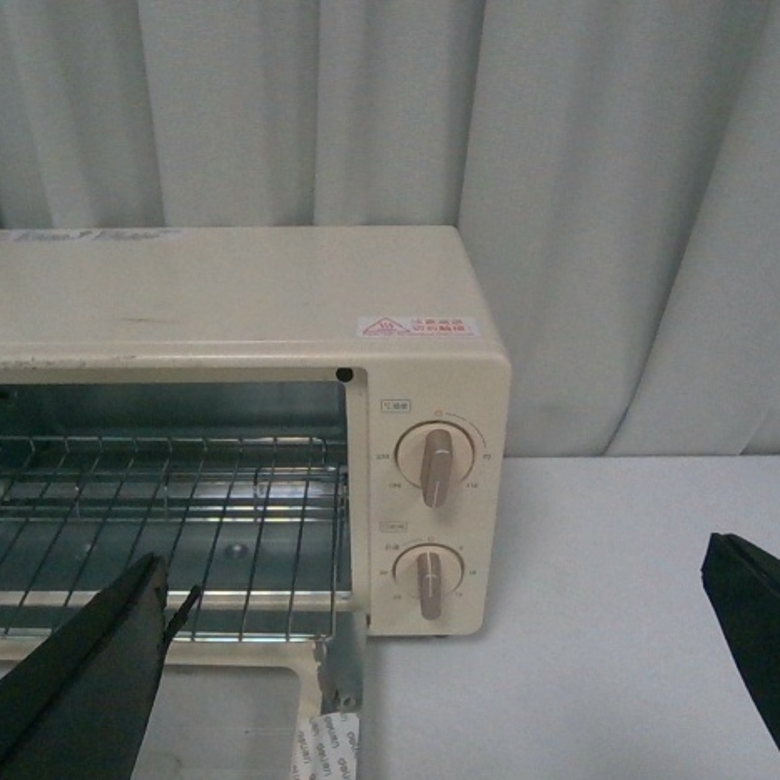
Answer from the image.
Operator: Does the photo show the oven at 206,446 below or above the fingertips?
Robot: Above.
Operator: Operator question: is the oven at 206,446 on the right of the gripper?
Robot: Nope.
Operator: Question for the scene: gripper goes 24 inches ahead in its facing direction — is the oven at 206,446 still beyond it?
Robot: Nope.
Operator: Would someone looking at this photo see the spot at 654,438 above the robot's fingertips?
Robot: Yep.
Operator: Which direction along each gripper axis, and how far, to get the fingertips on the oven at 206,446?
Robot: 4.8 inches left, 8.0 inches down, 13.4 inches forward.
